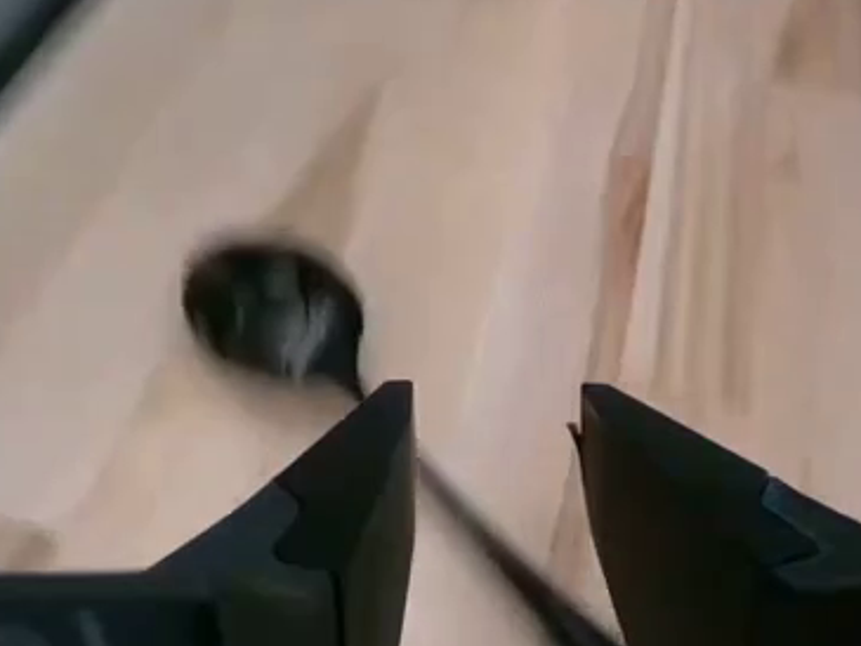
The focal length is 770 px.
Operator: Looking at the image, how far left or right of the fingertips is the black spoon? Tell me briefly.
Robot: Approximately 5.8 cm left.
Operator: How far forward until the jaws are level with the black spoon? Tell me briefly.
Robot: Approximately 10.6 cm.
